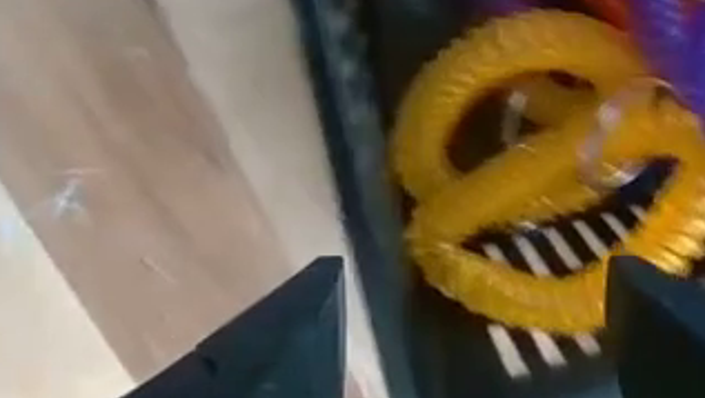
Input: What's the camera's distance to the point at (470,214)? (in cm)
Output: About 14.0 centimetres
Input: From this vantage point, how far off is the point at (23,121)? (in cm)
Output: About 14.4 centimetres
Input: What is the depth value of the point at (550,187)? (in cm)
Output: About 13.6 centimetres
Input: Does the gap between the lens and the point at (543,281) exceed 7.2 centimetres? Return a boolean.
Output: True
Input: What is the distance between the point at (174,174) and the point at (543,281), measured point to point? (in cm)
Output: About 7.7 centimetres
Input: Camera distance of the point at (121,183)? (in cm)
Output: About 15.0 centimetres
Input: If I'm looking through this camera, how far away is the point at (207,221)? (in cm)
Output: About 15.4 centimetres
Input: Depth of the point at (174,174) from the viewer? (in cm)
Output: About 15.0 centimetres
